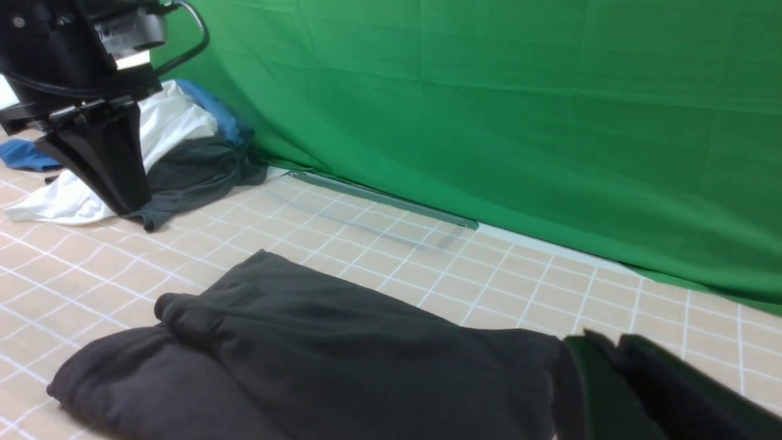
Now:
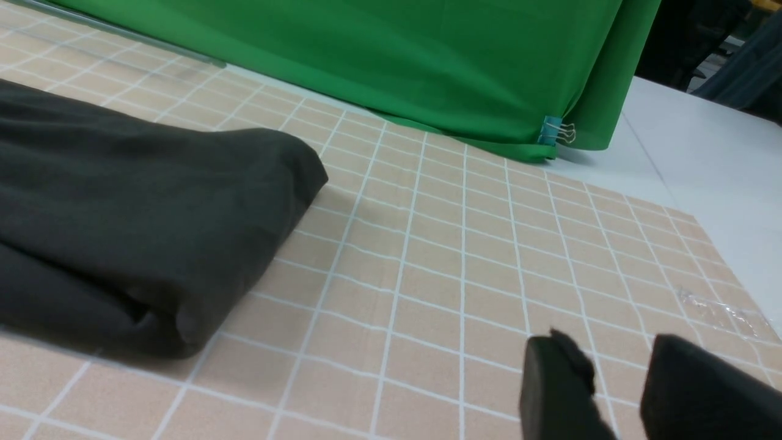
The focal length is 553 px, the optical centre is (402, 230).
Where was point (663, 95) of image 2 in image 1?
out of view
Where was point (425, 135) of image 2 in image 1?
[688, 295]
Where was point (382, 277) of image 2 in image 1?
out of view
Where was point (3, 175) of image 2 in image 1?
[320, 393]
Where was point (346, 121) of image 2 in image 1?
[597, 282]
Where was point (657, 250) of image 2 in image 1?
out of view
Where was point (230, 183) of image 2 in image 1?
[495, 392]
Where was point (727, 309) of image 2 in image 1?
out of view
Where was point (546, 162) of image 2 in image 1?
out of view
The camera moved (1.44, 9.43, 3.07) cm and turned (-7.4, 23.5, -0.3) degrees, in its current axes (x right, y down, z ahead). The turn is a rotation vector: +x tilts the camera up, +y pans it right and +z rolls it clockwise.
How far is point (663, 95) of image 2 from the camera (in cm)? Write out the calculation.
Match in image 1: out of view, so can't triangulate
Depth by eye ≈ 115.4 cm
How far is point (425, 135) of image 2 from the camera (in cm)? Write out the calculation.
Match in image 1: (688, 295)
Lens distortion: small
Corrected for the turn = (688, 295) rotated by (7.4, -23.5, 0.3) degrees = (438, 220)
Disparity in y = 220 − 135 = 85 px
Pixels from centre = 220 − 230 = -10 px
Depth = (focal length × move down − pixels from centre × move ahead) / disparity = (553 × 9.43 − (-10) × 3.07) / 85 = (5214.79 − (-30.7)) / 85 = 5245.49 / 85 = 61.7 cm
